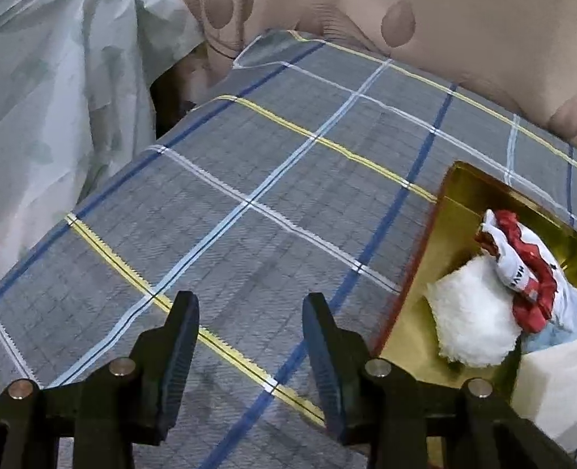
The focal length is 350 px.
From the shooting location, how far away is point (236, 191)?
29.2 cm

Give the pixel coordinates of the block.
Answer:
(566, 377)

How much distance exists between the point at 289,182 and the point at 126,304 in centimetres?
17.0

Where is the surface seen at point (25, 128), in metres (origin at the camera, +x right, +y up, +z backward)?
(-0.486, 0.191, -0.490)

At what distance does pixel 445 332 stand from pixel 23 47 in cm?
71.1

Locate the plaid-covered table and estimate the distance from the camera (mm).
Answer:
(255, 202), 288 mm

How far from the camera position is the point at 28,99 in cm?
47.0

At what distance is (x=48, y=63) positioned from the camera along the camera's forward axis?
46.9 centimetres

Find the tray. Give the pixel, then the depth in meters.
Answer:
(464, 190), 0.291 meters

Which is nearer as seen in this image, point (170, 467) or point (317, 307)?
point (317, 307)

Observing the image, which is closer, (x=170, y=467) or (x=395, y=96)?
(x=170, y=467)

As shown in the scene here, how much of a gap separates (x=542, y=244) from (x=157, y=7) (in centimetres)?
75.3

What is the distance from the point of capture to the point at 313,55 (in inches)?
17.80

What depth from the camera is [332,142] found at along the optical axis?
342 mm

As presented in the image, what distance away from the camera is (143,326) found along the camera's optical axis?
0.703 ft

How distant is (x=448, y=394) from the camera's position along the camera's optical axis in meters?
0.076

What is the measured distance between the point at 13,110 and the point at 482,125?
76.2 centimetres

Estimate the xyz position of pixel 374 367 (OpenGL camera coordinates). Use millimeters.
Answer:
(22, -33, -80)

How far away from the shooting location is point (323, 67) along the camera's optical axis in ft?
1.417

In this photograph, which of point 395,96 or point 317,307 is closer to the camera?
point 317,307
